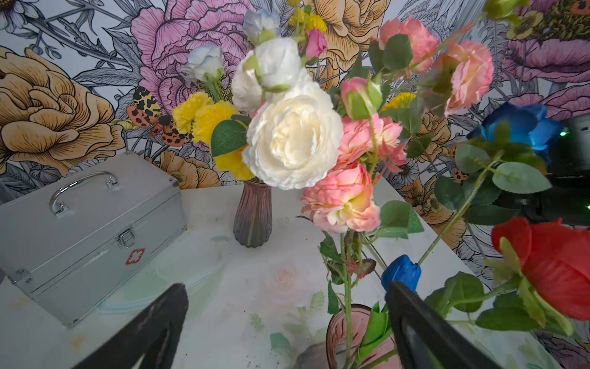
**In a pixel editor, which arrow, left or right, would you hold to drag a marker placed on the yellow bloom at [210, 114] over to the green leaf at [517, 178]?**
right

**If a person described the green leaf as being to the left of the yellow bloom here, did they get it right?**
no

